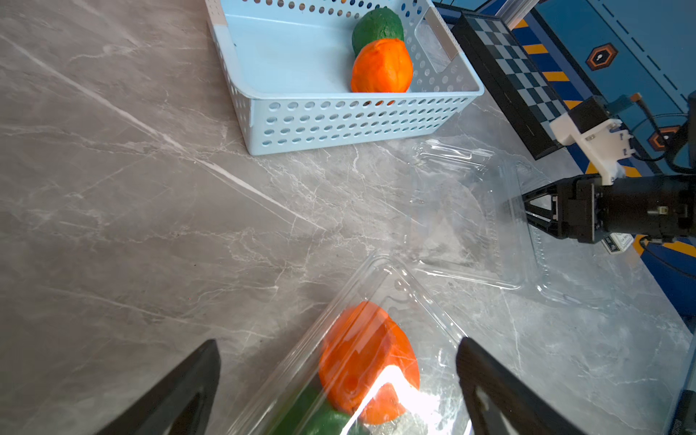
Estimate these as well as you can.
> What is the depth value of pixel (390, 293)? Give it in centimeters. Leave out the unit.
24.4
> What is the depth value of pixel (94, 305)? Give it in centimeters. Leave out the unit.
16.0
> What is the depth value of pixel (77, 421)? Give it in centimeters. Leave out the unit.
14.0
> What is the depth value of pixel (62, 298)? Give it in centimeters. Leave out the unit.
15.5
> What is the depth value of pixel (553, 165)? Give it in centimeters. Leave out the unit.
48.1
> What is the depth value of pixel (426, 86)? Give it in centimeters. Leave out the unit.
37.0
